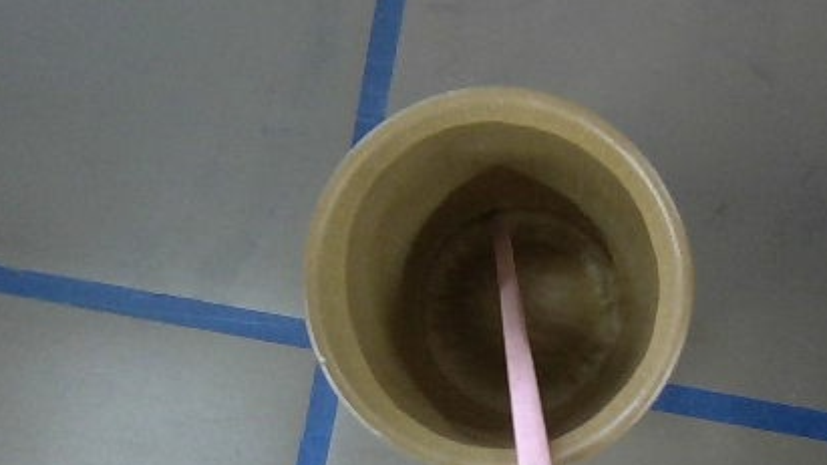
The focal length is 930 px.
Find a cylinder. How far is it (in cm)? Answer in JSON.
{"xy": [403, 288], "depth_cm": 27.0}
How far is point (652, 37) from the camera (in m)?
0.320
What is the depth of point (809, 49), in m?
0.316
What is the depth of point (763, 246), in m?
0.317
